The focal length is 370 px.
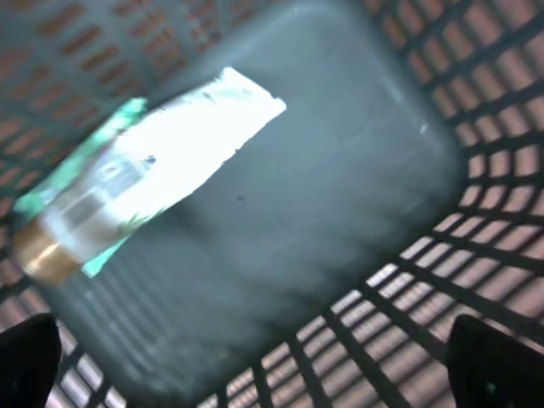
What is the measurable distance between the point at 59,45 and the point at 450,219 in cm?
30.2

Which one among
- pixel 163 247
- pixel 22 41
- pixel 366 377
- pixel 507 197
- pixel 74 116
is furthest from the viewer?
pixel 163 247

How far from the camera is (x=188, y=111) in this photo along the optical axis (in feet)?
0.871

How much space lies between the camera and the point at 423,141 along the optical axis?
1.089 feet

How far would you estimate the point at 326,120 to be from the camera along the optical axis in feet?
1.073

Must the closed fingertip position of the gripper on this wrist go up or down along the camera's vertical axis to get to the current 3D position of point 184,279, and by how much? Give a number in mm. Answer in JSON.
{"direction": "down", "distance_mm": 32}

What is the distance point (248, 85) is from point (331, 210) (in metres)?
0.128

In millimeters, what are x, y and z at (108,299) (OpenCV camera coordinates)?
(-143, 84, 312)

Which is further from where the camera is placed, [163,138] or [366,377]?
[163,138]

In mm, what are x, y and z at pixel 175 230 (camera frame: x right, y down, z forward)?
(-85, 23, 316)

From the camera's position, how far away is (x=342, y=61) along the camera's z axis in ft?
1.071

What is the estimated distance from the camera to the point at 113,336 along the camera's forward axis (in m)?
0.313

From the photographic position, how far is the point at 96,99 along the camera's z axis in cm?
24.9

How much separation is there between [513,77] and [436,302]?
0.148 m

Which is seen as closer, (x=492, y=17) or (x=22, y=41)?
(x=22, y=41)

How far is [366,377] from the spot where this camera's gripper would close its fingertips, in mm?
153

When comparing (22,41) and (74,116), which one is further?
(74,116)

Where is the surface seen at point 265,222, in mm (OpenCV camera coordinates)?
(-6, 16, 324)

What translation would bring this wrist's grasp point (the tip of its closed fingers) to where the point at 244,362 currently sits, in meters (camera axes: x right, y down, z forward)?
(-0.018, 0.105, 0.226)

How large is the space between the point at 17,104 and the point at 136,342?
215 millimetres

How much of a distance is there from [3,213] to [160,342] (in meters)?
0.167

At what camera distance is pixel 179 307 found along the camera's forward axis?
31.8 cm

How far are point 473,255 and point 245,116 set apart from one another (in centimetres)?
18.6

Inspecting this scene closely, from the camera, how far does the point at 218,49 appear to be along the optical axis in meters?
0.309

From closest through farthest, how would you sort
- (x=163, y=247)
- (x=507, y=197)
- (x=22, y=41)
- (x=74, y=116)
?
(x=22, y=41)
(x=74, y=116)
(x=507, y=197)
(x=163, y=247)

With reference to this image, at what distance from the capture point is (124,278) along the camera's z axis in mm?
313

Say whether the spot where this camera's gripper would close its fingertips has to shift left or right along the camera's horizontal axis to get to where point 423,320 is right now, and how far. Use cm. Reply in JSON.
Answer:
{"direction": "right", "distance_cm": 9.9}
